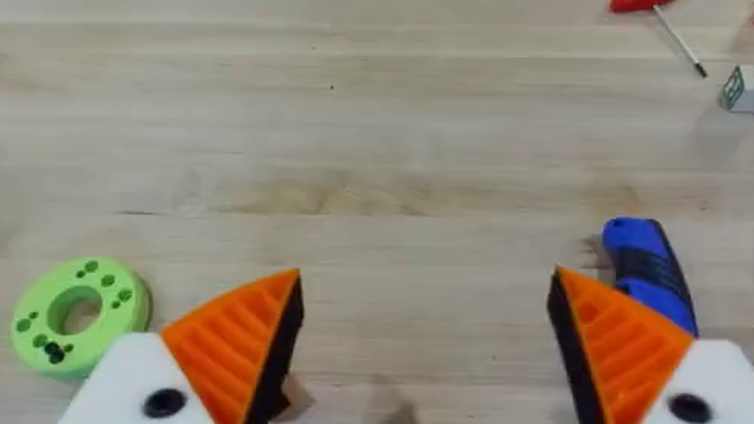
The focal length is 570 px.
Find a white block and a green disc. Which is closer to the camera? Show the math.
White block: pixel (751, 89), depth: about 48.4 cm
Green disc: pixel (92, 280), depth: about 41.1 cm
Comparison: 41.1 < 48.4
Closer to the camera: green disc
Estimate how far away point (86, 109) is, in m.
0.520
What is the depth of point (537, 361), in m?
0.400
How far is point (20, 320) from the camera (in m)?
0.398
